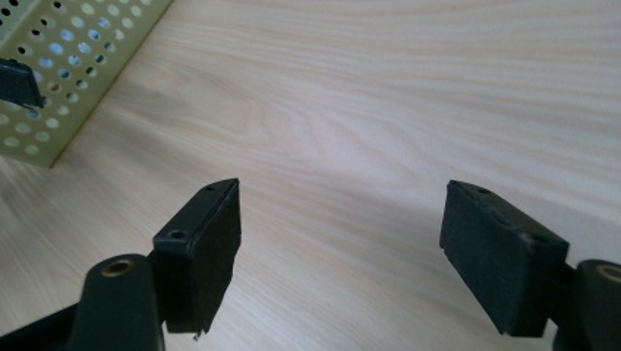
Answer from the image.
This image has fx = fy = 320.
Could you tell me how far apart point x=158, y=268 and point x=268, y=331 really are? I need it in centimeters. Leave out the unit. 11.4
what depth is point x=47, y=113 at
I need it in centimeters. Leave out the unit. 28.8
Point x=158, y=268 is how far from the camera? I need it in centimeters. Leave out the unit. 6.7
